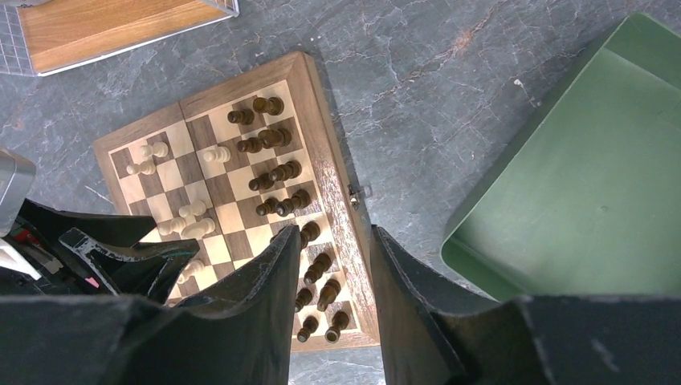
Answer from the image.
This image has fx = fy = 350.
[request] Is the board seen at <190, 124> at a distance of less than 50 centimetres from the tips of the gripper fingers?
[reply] Yes.
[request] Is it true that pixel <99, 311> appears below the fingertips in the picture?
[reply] Yes.
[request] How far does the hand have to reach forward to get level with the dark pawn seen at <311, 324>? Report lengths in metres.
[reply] Around 0.037 metres.
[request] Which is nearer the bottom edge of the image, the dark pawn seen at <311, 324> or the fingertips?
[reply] The dark pawn seen at <311, 324>.
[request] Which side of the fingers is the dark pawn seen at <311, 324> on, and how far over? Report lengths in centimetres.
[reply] 2.6 centimetres to the left.
